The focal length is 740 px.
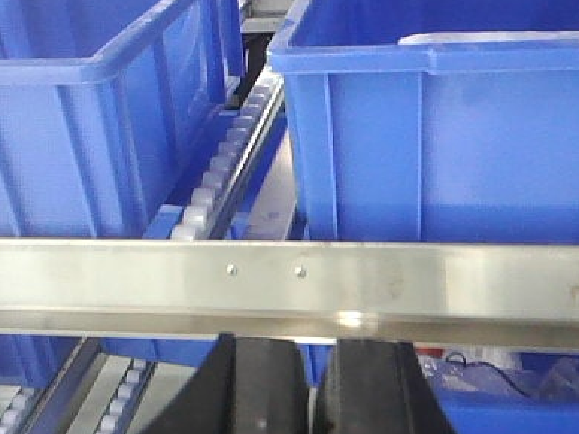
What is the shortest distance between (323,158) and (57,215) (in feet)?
0.794

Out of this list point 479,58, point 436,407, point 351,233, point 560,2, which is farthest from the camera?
point 560,2

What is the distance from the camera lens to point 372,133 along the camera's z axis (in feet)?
1.821

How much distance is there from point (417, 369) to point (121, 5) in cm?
99.0

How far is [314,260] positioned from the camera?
592mm

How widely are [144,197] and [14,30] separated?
0.492 m

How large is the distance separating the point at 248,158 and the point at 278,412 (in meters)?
0.754

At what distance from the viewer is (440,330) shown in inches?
23.33

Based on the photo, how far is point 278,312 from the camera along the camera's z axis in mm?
609

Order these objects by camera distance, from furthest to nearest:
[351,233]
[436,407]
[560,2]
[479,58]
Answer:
[560,2]
[351,233]
[479,58]
[436,407]

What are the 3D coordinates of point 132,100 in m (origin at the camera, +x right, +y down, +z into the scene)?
(-0.137, -0.101, 0.641)

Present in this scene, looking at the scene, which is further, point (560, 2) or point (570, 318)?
point (560, 2)

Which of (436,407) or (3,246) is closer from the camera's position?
(436,407)

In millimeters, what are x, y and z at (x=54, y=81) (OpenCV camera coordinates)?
(-177, -103, 560)

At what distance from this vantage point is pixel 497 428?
0.912 meters

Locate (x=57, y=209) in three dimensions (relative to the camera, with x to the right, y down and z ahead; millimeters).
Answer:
(-200, -6, 639)

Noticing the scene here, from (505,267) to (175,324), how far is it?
276mm

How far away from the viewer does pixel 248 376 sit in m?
0.102

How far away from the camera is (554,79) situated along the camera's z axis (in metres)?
0.514

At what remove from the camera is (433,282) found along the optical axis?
0.581 metres

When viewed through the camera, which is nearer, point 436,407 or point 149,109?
point 436,407

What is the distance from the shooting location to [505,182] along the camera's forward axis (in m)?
0.562

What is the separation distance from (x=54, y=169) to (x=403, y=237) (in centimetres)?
29.0
